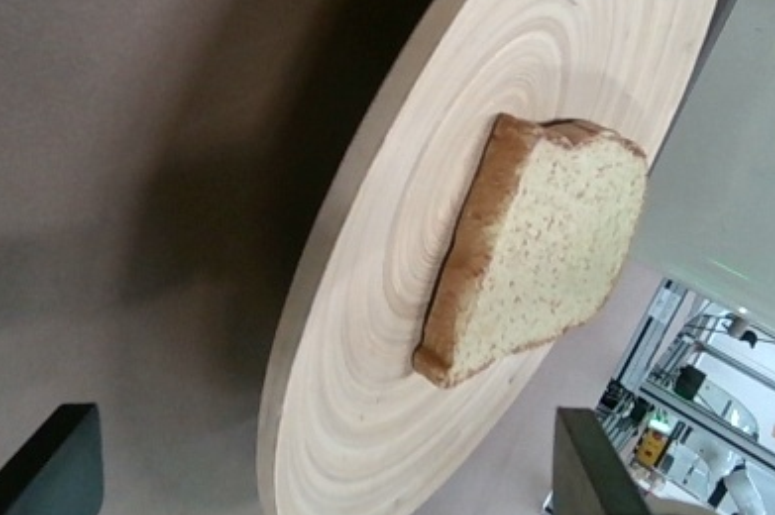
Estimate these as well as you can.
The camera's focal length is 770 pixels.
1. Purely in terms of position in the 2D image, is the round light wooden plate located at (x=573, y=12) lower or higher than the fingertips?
Higher.
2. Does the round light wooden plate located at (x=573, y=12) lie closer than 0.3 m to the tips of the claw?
Yes.
